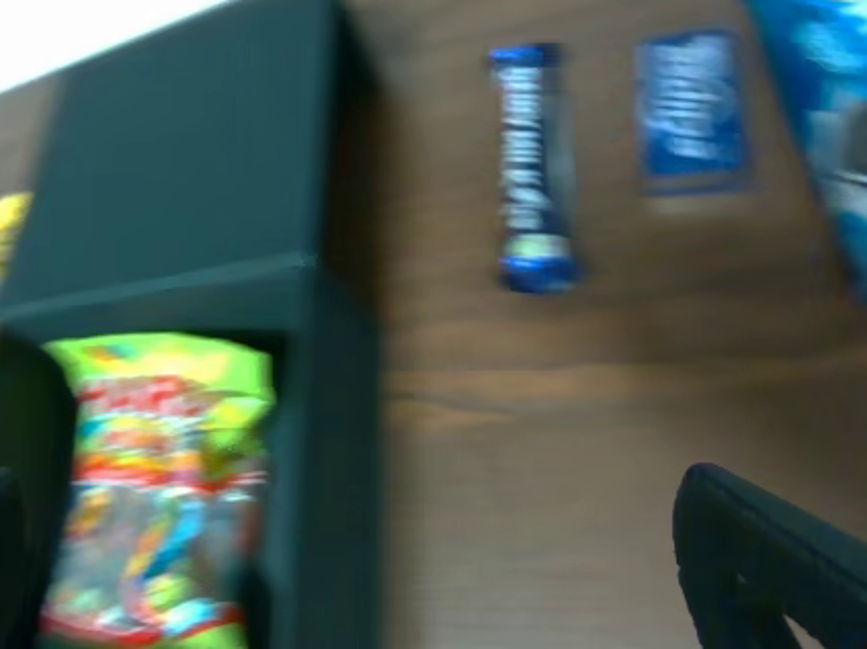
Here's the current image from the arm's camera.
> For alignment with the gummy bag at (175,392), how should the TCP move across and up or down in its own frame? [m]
left 0.087 meters, down 0.127 meters
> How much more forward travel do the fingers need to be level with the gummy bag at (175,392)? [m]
around 0.217 meters
